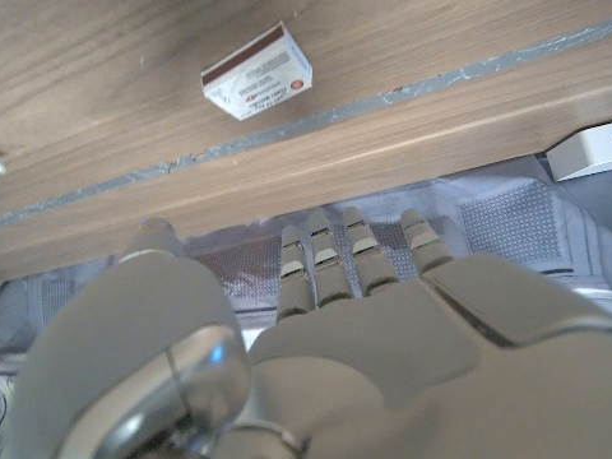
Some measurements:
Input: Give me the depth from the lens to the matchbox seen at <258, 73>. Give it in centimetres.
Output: 15.5cm
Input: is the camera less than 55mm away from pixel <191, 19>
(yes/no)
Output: no
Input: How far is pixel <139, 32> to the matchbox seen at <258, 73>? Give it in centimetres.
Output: 5.7cm
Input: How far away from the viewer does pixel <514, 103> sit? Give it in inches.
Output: 10.9in
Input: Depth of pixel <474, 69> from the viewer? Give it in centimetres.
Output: 21.2cm
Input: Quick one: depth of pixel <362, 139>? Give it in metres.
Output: 0.287m
